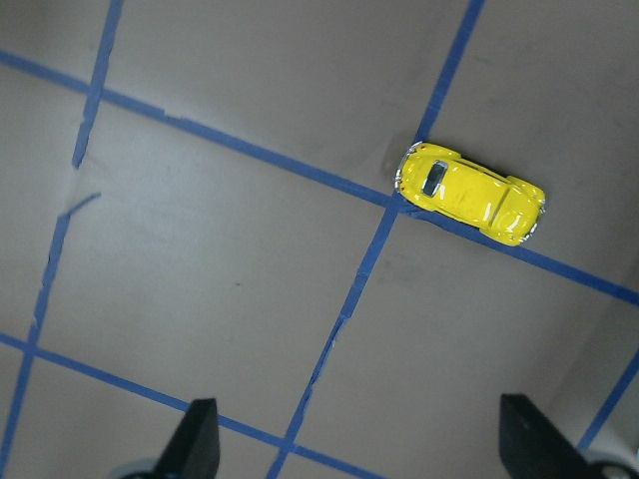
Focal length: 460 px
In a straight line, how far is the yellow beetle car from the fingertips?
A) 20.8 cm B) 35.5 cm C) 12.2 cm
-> A
